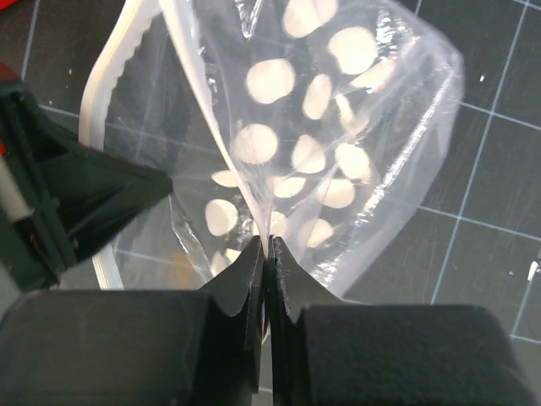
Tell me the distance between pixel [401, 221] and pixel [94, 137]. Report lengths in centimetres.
27.4 centimetres.
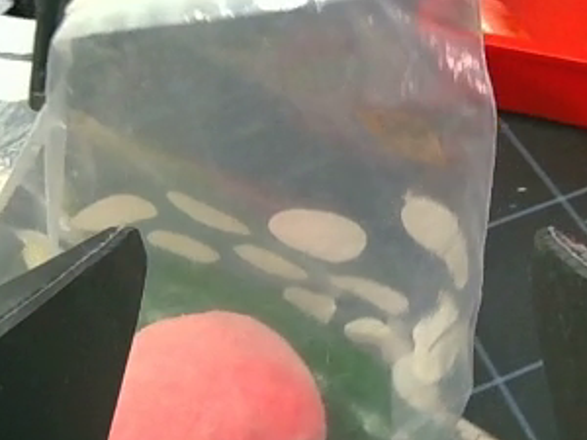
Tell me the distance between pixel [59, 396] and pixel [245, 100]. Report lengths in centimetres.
7.9 centimetres.
